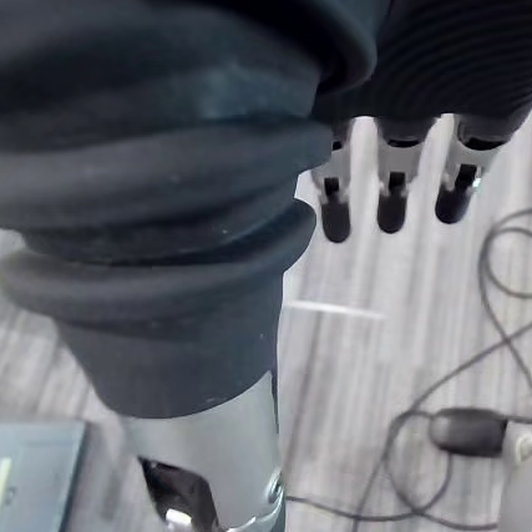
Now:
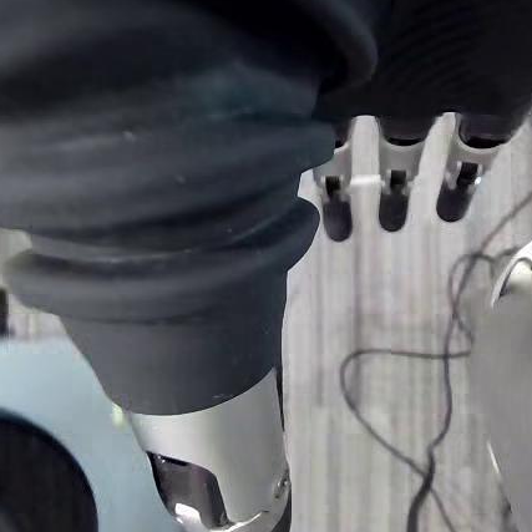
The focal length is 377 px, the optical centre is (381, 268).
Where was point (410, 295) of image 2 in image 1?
[346, 433]
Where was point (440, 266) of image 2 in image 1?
[384, 406]
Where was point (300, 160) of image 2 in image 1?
on the gripper
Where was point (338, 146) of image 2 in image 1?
on the gripper
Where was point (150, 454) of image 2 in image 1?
on the gripper
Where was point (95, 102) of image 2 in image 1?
on the gripper
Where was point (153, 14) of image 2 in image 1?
on the gripper
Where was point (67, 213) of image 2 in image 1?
on the gripper
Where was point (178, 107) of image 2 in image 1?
on the gripper
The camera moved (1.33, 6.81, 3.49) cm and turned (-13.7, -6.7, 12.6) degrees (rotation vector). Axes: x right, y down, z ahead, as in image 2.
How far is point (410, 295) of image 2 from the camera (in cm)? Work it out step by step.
Same point in image 1: (346, 433)
Lens distortion: small
Without the rotation = (346, 433) rotated by (13.7, 6.7, -12.6) degrees = (416, 333)
Shift in y = 333 − 295 = 38 px
Pixels from centre = 333 − 268 = 65 px
Depth = (focal length × move down − pixels from centre × move ahead) / shift = (377 × 6.81 − 65 × 3.49) / 38 = (2567.37 − 226.85) / 38 = 2340.52 / 38 = 61.6 cm
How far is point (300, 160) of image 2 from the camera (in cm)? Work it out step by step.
Same point in image 1: it moves with the camera, so can't triangulate
Depth ≈ 6.2 cm
